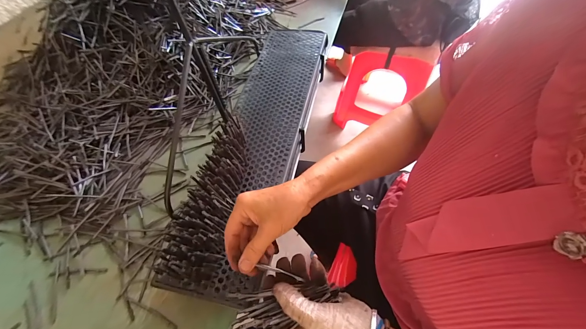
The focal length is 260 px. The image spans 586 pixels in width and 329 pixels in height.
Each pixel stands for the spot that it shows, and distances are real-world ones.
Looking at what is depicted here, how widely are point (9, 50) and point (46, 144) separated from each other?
518 mm

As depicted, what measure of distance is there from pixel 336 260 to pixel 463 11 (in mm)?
952

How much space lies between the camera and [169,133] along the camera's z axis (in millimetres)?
575

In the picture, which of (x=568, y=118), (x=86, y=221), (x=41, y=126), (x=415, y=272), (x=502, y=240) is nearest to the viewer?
(x=568, y=118)

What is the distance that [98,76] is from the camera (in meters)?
0.59

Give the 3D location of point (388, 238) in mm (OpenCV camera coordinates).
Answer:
(154, 118, 410)

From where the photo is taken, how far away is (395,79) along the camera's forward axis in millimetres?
1404

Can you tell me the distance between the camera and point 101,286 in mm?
417

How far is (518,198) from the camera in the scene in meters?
0.20

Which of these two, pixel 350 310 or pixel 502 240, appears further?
pixel 350 310

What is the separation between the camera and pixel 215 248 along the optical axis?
1.187 ft

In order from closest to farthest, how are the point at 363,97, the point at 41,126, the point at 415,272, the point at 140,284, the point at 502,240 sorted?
1. the point at 502,240
2. the point at 415,272
3. the point at 140,284
4. the point at 41,126
5. the point at 363,97

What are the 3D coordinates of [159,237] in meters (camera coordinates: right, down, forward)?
(-0.235, 0.128, 0.452)

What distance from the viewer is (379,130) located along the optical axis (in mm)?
358

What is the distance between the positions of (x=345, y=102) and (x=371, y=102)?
29.7 centimetres

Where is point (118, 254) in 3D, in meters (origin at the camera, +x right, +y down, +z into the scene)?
(-0.301, 0.155, 0.443)

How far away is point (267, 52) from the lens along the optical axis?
0.61 m

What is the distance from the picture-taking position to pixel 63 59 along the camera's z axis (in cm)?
59.8

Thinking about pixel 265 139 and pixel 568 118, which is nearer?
pixel 568 118

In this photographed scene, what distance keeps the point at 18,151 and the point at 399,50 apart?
1112 millimetres

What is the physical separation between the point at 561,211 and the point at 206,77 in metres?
0.44

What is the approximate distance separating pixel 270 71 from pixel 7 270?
1.979ft
